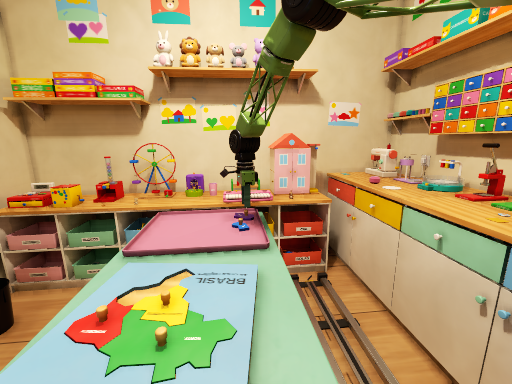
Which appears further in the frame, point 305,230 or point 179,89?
point 179,89

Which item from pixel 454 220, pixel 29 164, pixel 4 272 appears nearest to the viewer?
pixel 454 220

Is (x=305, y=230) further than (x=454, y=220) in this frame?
Yes

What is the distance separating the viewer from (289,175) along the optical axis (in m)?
2.018

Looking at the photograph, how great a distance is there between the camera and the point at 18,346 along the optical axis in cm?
132.6

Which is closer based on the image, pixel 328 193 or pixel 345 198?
pixel 345 198

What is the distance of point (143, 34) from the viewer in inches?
77.48

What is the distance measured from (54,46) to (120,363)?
253.7 cm

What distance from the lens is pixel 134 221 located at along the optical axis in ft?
6.539

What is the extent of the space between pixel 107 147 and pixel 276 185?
1.496 metres

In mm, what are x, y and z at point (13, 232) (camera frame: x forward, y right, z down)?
(1783, -1769, 295)

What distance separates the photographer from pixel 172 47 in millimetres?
2009

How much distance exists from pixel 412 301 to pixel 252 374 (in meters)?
1.311

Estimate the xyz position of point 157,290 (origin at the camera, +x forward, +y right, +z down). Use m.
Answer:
(0.486, -0.196, 0.196)

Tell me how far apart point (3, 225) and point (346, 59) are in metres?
2.988

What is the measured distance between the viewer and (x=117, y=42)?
1961 mm

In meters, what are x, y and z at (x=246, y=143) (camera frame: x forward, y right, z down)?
(0.848, -0.033, -0.168)

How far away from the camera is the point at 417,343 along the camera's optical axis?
131.0 centimetres

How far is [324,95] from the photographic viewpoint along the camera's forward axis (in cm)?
221.4

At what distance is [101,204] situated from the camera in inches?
72.05

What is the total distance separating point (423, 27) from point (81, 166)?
9.969 feet

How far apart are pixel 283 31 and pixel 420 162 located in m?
1.904

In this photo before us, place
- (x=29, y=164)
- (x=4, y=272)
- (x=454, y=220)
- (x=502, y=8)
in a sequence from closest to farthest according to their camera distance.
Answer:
(x=454, y=220) → (x=502, y=8) → (x=4, y=272) → (x=29, y=164)
